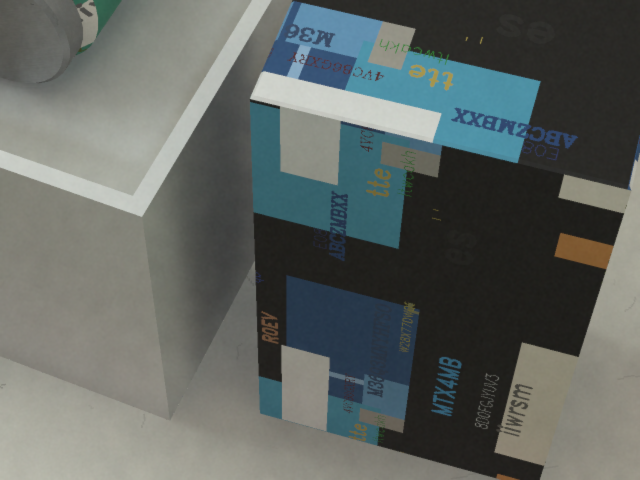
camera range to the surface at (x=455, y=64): 380 mm
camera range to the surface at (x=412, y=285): 419 mm
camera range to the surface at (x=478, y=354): 438 mm
